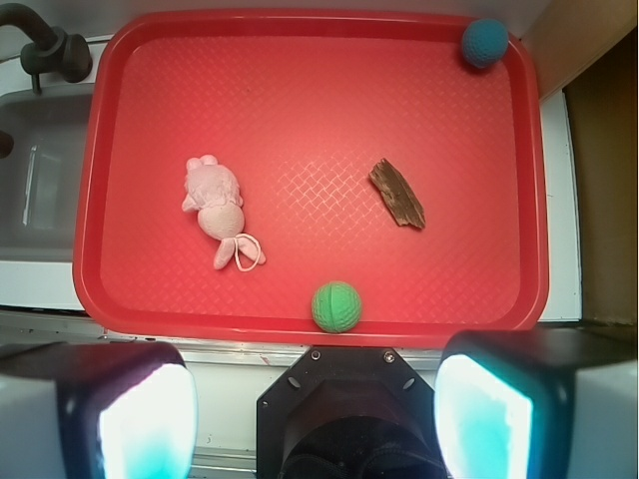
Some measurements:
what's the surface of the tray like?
it has a raised crisscross pattern of little diamonds.

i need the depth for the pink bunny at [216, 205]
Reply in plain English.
In camera coordinates, the pink bunny at [216, 205] has a depth of 29.7 cm.

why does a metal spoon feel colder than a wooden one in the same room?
metal conducts heat away from your hand faster than wood does.

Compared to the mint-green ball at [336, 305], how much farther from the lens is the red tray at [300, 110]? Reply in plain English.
Taking the mint-green ball at [336, 305] as the reference, the red tray at [300, 110] is farther away by 5.2 cm.

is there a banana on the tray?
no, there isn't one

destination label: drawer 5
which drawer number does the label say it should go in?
drawer 5

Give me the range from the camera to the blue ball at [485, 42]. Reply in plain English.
The distance from the camera to the blue ball at [485, 42] is 29.8 cm.

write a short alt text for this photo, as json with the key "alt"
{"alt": "a red tray holding a pink plush toy, a piece of brown wood, a green ball and a blue ball"}

